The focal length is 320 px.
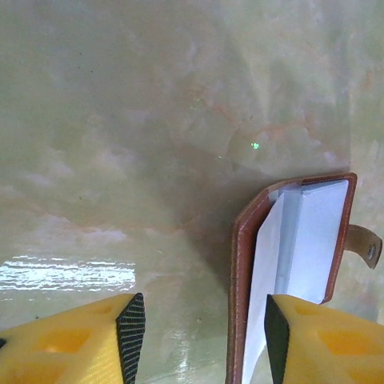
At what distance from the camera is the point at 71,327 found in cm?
7.0

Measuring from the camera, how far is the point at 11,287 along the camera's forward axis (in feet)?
0.37

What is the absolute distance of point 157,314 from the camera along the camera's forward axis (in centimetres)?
15.4

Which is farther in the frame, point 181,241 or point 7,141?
point 181,241

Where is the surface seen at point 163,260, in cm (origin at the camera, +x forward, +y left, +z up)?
(14.8, 1.3, -3.2)

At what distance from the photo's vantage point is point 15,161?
10.2cm

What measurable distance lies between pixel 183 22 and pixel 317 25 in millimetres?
87

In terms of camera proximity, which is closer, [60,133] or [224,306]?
[60,133]

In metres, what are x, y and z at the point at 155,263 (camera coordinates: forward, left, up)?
(0.145, 0.017, -0.033)

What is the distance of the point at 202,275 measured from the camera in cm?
16.5

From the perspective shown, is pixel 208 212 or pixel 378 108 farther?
pixel 378 108

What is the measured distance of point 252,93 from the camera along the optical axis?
0.15 metres

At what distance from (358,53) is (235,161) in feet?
0.38

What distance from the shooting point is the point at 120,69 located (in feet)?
0.37

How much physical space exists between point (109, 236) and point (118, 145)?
0.04m

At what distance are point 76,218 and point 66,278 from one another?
0.081 ft

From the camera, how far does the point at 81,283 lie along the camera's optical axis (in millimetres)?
127
